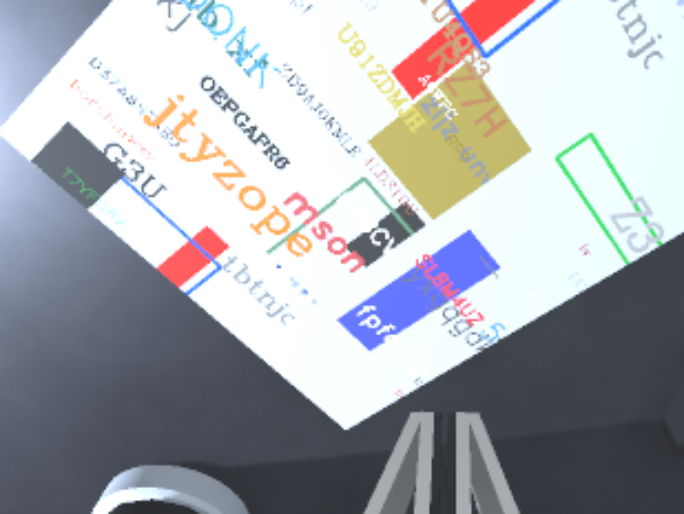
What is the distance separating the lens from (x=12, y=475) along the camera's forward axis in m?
0.40

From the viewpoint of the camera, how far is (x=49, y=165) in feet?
0.94

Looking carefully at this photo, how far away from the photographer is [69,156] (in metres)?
0.28

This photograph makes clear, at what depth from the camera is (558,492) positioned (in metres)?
0.34

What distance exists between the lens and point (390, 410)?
0.33m

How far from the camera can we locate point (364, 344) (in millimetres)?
306
